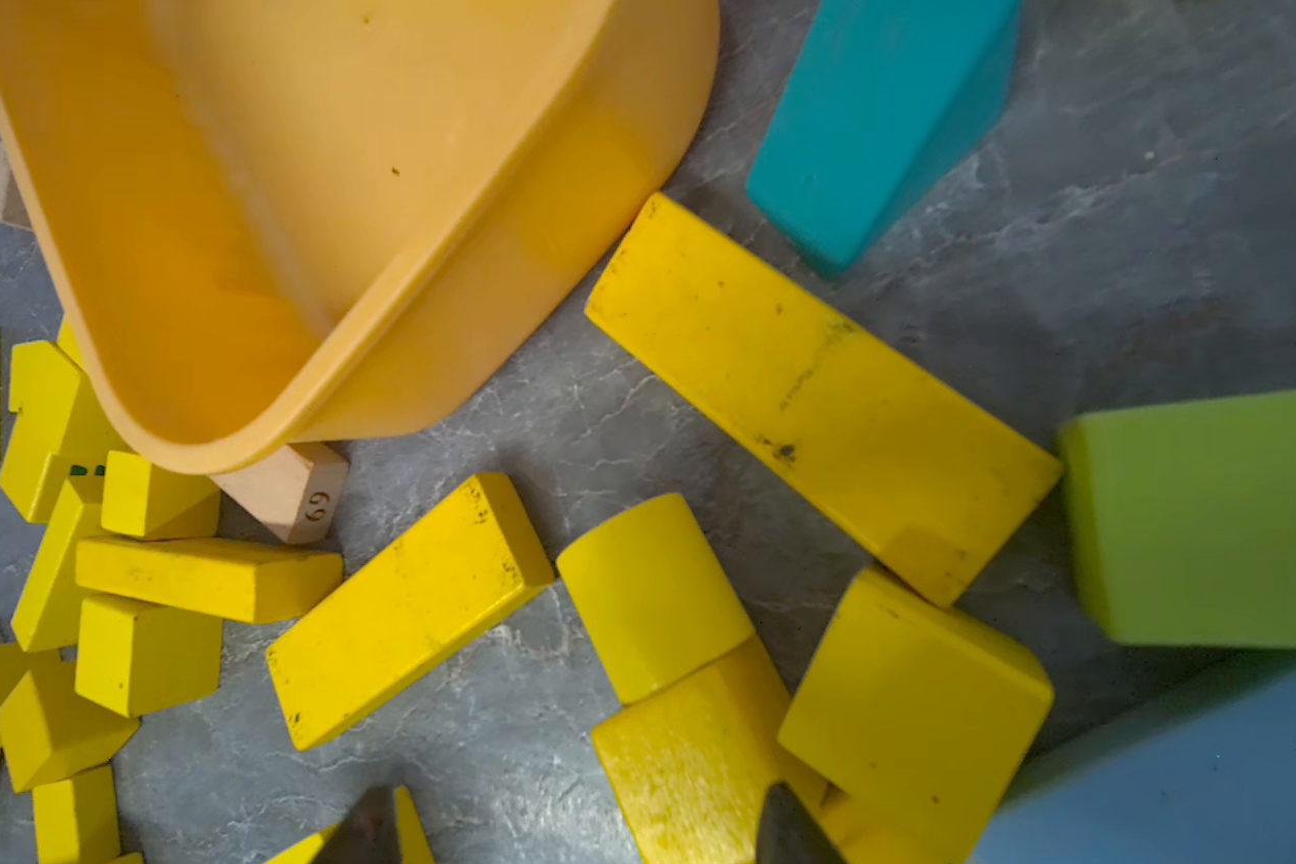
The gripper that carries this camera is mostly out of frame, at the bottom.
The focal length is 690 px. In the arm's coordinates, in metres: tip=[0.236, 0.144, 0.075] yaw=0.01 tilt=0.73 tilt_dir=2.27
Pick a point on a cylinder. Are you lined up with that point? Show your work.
Cylinder: pixel (654, 590)
Where the gripper would land, going straight down: (667, 754)
Gap right in the picture ≈ -0.004 m
Gap up in the picture ≈ 0.027 m
Picture right, in the arm's axes = (cos(yaw), sin(yaw)) = (cos(0.01), sin(0.01)) = (1.000, 0.010)
Picture up, in the arm's axes = (-sin(yaw), cos(yaw)) = (-0.010, 1.000)
Move = gap right * picture right + gap up * picture up = -0.004 * (1.000, 0.010) + 0.027 * (-0.010, 1.000) = (-0.004, 0.027) m
Goal = tip + move = (0.236, 0.144) + (-0.004, 0.027) = (0.232, 0.171) m
Distance to move = sqrt((-0.004)^2 + 0.027^2) = 0.027 m
Lined up (within 0.02 m)? 0.027 >= 0.02, so no
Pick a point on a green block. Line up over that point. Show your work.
Green block: pixel (1232, 518)
Where the gripper would land, going straight down: (667, 754)
Gap right in the picture ≈ 0.078 m
Gap up in the picture ≈ 0.041 m
Picture right, in the arm's axes = (cos(yaw), sin(yaw)) = (cos(0.01), sin(0.01)) = (1.000, 0.010)
Picture up, in the arm's axes = (-sin(yaw), cos(yaw)) = (-0.010, 1.000)
Move = gap right * picture right + gap up * picture up = 0.078 * (1.000, 0.010) + 0.041 * (-0.010, 1.000) = (0.078, 0.042) m
Goal = tip + move = (0.236, 0.144) + (0.078, 0.042) = (0.314, 0.186) m
Distance to move = sqrt(0.078^2 + 0.042^2) = 0.089 m
Lined up to begin with (within 0.02 m)? 0.089 >= 0.02, so no
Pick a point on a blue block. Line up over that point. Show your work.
Blue block: pixel (1247, 841)
Where the gripper would land, going straight down: (667, 754)
Gap right in the picture ≈ 0.081 m
Gap up in the picture ≈ -0.002 m
Picture right, in the arm's axes = (cos(yaw), sin(yaw)) = (cos(0.01), sin(0.01)) = (1.000, 0.010)
Picture up, in the arm's axes = (-sin(yaw), cos(yaw)) = (-0.010, 1.000)
Move = gap right * picture right + gap up * picture up = 0.081 * (1.000, 0.010) + (-0.002) * (-0.010, 1.000) = (0.081, -0.001) m
Goal = tip + move = (0.236, 0.144) + (0.081, -0.001) = (0.317, 0.143) m
Distance to move = sqrt(0.081^2 + (-0.001)^2) = 0.081 m
Lined up to begin with (within 0.02 m)? 0.081 >= 0.02, so no
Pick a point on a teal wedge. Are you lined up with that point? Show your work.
Teal wedge: pixel (880, 69)
Where the gripper would land, going straight down: (667, 754)
Gap right in the picture ≈ 0.038 m
Gap up in the picture ≈ 0.110 m
Picture right, in the arm's axes = (cos(yaw), sin(yaw)) = (cos(0.01), sin(0.01)) = (1.000, 0.010)
Picture up, in the arm's axes = (-sin(yaw), cos(yaw)) = (-0.010, 1.000)
Move = gap right * picture right + gap up * picture up = 0.038 * (1.000, 0.010) + 0.110 * (-0.010, 1.000) = (0.037, 0.110) m
Goal = tip + move = (0.236, 0.144) + (0.037, 0.110) = (0.273, 0.254) m
Distance to move = sqrt(0.037^2 + 0.110^2) = 0.116 m
Lined up (within 0.02 m)? 0.116 >= 0.02, so no
